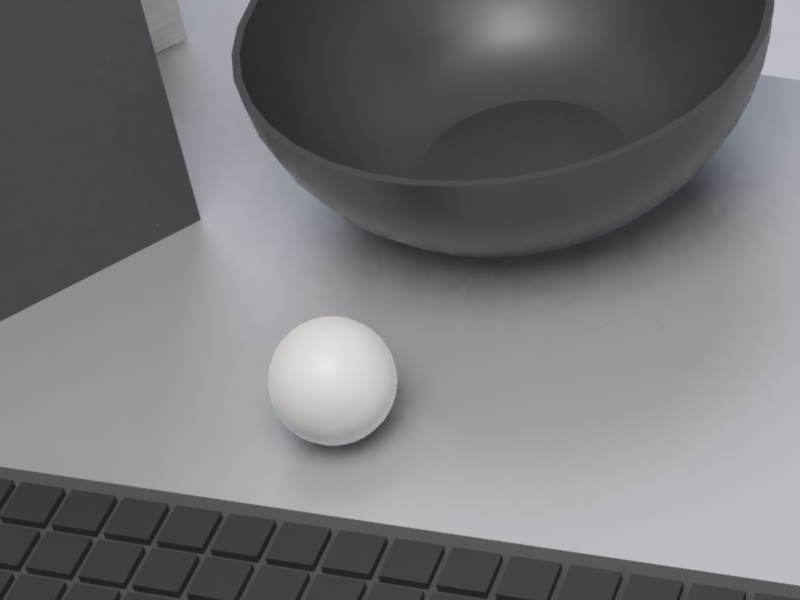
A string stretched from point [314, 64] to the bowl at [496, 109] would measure 7.3 cm.
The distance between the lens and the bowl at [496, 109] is 94.5 cm.
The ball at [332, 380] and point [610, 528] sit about 10.2 cm from each other.
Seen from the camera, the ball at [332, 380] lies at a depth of 79.4 cm.
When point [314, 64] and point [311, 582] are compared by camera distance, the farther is point [314, 64].
